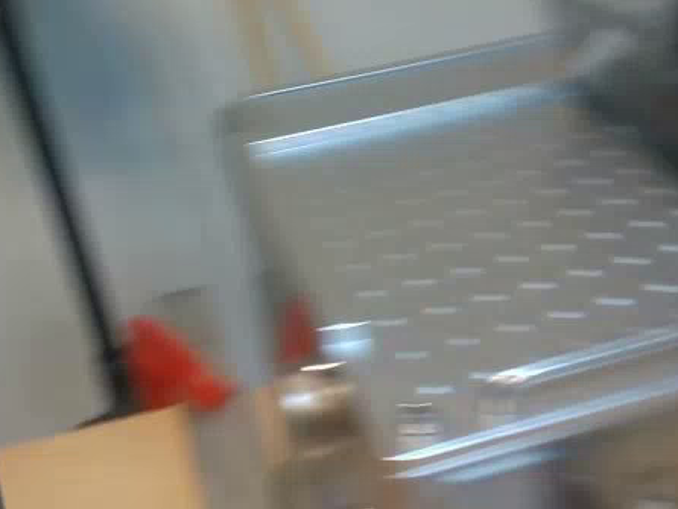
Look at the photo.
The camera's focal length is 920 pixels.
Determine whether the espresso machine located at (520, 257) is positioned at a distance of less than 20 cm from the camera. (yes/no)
No

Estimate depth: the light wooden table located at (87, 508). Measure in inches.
~26.5 in

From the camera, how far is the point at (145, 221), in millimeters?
~1084 mm

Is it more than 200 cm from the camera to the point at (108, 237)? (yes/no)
No

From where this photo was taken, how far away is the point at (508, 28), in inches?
~37.5 in

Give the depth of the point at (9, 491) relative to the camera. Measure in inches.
~27.3 in

